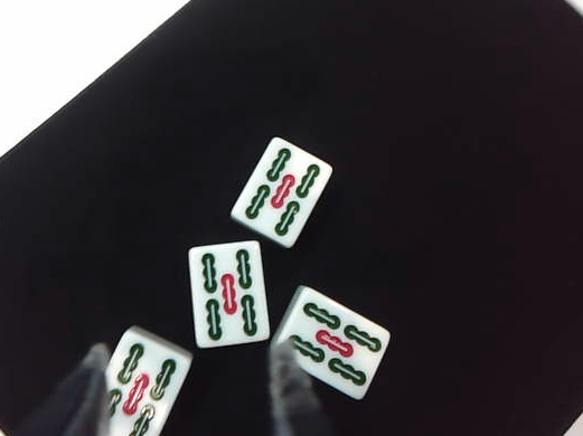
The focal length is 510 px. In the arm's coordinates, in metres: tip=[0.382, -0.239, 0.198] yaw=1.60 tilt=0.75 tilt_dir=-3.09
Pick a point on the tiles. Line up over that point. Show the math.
Tiles: pixel (229, 294)
Spot straight below the gripper: (221, 332)
Gap right in the image ≈ 0.003 m
Gap up in the image ≈ 0.017 m
Image right, in the arm's axes = (cos(yaw), sin(yaw)) = (cos(1.60), sin(1.60)) = (-0.029, 1.000)
Image up, in the arm's axes = (-sin(yaw), cos(yaw)) = (-1.000, -0.029)
Move = gap right × image right + gap up × image up = 0.003 × (-0.029, 1.000) + 0.017 × (-1.000, -0.029) = (-0.017, 0.003) m
Target = tip + move = (0.382, -0.239) + (-0.017, 0.003) = (0.365, -0.236) m
Length of the move = √((-0.017)² + 0.003²) = 0.017 m
Lined up before the move (within 0.02 m)? 0.017 < 0.02, so yes
